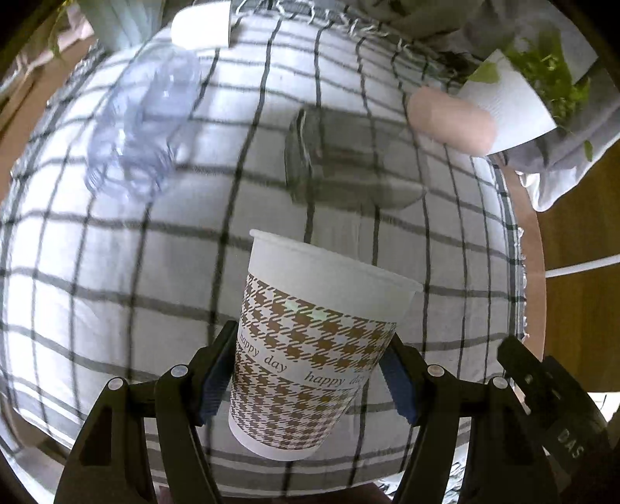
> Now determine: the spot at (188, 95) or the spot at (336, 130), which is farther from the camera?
The spot at (188, 95)
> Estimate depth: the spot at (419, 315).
Around 191 millimeters
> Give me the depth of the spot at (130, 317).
Around 128 millimeters
